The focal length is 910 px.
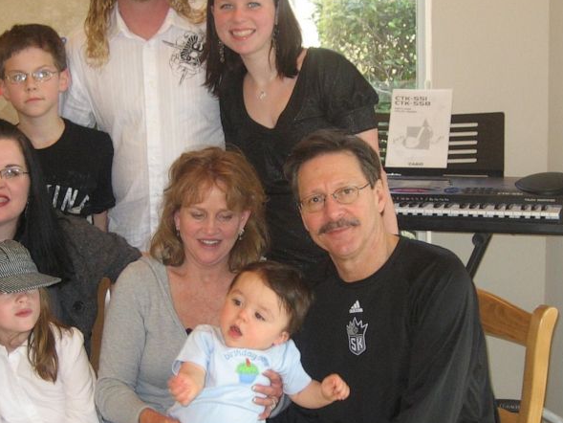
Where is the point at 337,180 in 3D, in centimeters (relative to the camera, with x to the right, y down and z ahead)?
(10, -6, 166)

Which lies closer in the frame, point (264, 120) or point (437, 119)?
point (264, 120)

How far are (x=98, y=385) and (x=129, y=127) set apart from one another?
79 cm

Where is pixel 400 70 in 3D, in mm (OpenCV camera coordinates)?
(446, -531, 3492)

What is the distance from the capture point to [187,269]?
1.90m

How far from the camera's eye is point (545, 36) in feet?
10.5

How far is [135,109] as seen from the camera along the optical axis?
7.66 feet

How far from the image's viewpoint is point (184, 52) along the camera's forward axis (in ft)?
7.69

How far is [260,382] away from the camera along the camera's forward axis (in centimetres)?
165

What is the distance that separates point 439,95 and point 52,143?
4.12 ft

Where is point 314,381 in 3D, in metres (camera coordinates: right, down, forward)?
(0.06, 0.32, 1.70)

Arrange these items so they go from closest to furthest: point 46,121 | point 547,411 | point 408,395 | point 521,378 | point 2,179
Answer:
point 408,395 < point 2,179 < point 46,121 < point 547,411 < point 521,378

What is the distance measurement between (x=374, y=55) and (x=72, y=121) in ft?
4.70

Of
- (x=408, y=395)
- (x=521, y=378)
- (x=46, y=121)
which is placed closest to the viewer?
(x=408, y=395)

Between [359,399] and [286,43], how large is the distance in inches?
35.0

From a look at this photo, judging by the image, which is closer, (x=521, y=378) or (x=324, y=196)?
(x=324, y=196)

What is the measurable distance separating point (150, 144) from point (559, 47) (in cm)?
144

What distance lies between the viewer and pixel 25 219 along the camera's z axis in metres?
1.96

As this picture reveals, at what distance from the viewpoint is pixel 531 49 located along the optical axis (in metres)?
3.22

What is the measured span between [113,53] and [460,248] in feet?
5.20

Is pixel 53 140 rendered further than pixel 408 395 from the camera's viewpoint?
Yes

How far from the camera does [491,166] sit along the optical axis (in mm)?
2893

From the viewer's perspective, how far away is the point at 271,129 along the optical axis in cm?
213
